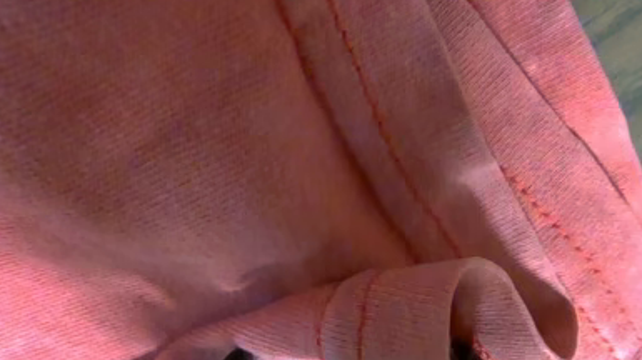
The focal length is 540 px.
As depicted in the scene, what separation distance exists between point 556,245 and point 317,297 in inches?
1.64

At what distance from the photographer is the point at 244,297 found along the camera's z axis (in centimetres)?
9.2

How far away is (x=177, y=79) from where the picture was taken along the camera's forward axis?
0.075m

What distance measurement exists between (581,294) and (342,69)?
0.059m

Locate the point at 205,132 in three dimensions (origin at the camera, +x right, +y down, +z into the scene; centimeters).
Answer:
(-1.6, -0.7, 7.8)

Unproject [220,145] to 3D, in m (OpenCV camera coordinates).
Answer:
(-0.014, -0.005, 0.079)

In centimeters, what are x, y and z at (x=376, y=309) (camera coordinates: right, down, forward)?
(0.8, 1.9, 8.0)

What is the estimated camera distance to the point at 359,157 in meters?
0.084

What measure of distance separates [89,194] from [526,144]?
0.066 meters

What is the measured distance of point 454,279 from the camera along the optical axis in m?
0.078

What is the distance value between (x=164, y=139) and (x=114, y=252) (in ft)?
0.072

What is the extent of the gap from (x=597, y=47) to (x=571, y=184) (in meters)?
0.022

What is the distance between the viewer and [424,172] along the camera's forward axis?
8.3 cm

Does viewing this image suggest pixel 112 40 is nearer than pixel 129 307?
Yes

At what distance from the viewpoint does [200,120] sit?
7.8cm

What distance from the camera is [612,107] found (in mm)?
84

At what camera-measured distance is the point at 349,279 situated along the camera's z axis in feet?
0.282

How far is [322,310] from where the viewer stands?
0.083 metres

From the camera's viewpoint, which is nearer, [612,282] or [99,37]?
[99,37]

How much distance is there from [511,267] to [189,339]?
5.6 cm
